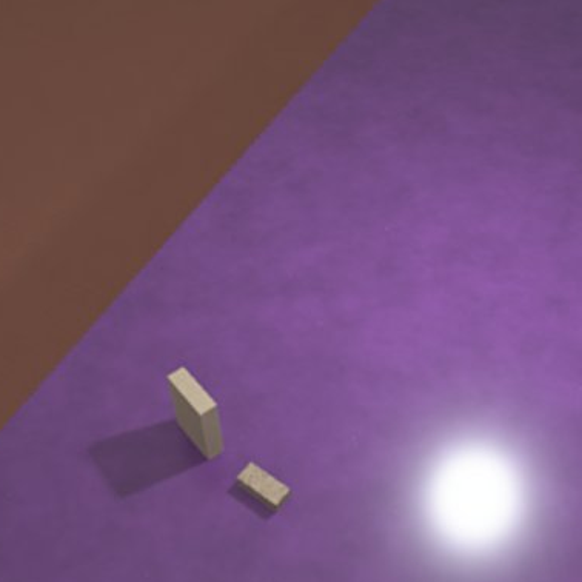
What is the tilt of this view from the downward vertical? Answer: 41 degrees
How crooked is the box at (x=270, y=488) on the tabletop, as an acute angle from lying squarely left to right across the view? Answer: 38 degrees
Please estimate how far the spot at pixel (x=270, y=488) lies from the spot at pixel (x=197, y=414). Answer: 12.7 cm
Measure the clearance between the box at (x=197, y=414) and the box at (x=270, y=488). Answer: 4.6 cm
